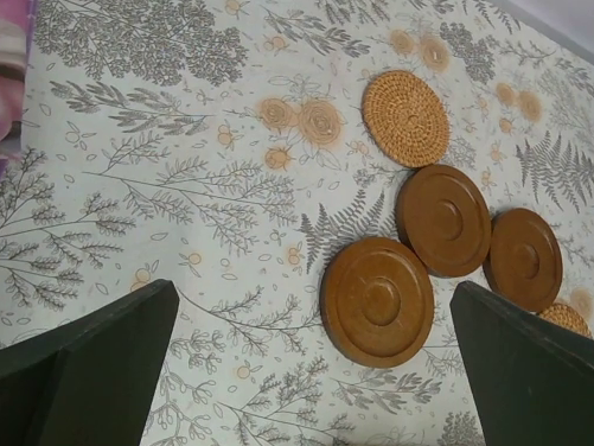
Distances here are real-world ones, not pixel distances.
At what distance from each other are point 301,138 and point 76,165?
0.173m

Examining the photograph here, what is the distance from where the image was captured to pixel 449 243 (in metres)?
0.425

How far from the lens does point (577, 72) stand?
0.586 metres

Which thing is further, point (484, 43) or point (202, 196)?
point (484, 43)

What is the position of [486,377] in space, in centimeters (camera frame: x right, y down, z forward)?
(5.0, 4.1, 11.7)

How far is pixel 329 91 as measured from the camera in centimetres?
41.5

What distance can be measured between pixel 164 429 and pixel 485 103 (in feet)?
1.455

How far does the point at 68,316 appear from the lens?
0.975 ft

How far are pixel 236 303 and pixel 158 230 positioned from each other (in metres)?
0.076

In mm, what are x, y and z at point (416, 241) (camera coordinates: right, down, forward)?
(107, 16, 408)

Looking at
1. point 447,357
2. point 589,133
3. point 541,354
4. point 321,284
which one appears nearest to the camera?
point 541,354

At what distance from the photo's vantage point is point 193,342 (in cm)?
32.5

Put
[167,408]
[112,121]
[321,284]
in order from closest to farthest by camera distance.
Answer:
[167,408] → [112,121] → [321,284]

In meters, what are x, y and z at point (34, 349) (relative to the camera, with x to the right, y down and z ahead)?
(-0.051, 0.025, 0.092)

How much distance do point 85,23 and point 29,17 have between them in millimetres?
39

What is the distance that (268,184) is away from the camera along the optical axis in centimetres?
37.2

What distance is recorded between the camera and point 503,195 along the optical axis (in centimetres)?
48.2

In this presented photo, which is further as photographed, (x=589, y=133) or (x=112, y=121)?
(x=589, y=133)

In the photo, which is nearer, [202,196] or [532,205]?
[202,196]

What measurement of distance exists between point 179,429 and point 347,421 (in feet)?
0.428

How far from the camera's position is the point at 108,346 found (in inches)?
4.16

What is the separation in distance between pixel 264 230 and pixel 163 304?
22.4cm

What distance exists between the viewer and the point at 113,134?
33.1 cm
